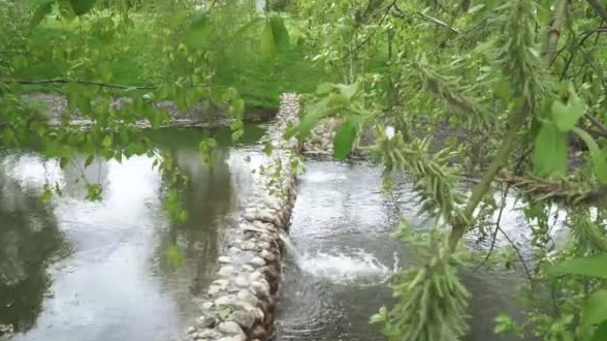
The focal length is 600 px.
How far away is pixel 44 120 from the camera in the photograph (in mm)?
3407

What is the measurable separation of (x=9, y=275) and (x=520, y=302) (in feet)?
25.4

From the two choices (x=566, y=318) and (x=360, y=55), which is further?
(x=360, y=55)

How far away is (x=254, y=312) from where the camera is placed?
22.3 ft

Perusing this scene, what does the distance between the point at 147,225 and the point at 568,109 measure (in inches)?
402

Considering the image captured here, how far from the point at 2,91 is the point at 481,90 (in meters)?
2.66

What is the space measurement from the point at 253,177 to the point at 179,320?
6.71 metres

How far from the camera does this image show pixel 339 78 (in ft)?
15.0

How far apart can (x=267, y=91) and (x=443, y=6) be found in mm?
21791

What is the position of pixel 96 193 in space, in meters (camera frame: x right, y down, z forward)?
(-1.13, 0.13, 3.26)

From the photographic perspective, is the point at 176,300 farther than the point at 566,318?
Yes

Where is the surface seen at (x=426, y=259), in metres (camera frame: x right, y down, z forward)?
(0.14, 0.10, 0.68)

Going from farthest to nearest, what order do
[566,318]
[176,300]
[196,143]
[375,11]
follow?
1. [196,143]
2. [176,300]
3. [375,11]
4. [566,318]

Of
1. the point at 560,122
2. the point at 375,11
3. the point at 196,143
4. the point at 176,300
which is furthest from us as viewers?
the point at 196,143

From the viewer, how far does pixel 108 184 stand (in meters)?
13.1

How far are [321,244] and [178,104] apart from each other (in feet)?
24.2

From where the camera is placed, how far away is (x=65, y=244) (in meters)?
9.60

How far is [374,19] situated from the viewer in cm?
310

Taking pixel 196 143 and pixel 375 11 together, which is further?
pixel 196 143

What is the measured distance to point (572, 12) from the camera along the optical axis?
2470 mm

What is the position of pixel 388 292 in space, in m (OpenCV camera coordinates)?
(1.17, 1.68, 8.23)

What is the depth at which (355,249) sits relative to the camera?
985 cm

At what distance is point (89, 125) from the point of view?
16446 millimetres
